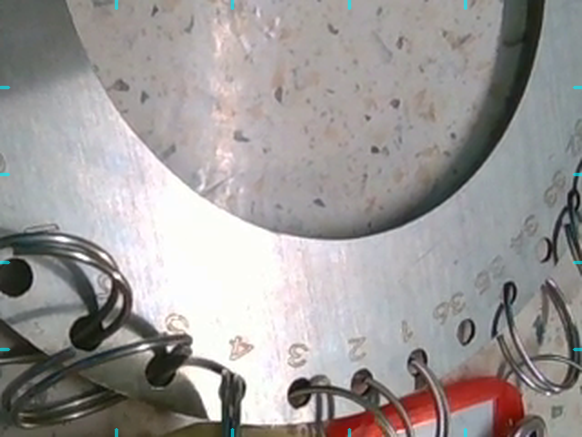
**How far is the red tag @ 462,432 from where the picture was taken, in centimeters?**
Approximately 12.8 centimetres

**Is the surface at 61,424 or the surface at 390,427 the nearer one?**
The surface at 61,424

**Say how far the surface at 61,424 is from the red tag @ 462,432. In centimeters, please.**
Approximately 7.2 centimetres

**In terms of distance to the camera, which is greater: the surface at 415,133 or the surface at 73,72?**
The surface at 415,133

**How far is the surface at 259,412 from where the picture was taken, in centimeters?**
Approximately 10.0 centimetres

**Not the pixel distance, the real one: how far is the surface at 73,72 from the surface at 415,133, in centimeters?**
Approximately 5.9 centimetres

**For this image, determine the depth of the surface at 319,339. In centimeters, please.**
Approximately 10.5 centimetres

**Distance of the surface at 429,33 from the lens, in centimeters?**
Approximately 11.9 centimetres

